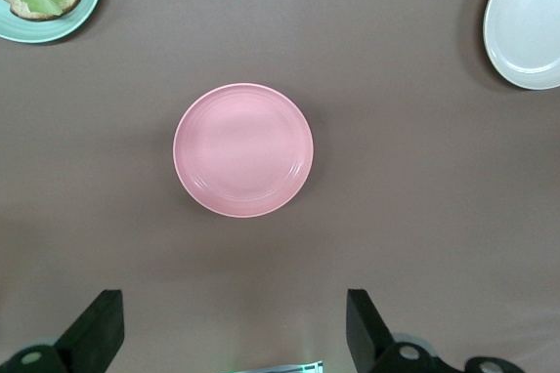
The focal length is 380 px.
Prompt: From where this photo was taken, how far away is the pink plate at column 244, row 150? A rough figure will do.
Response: 558 mm

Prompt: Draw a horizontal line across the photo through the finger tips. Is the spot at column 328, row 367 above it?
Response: no

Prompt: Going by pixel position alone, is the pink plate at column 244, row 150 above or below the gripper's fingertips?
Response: above

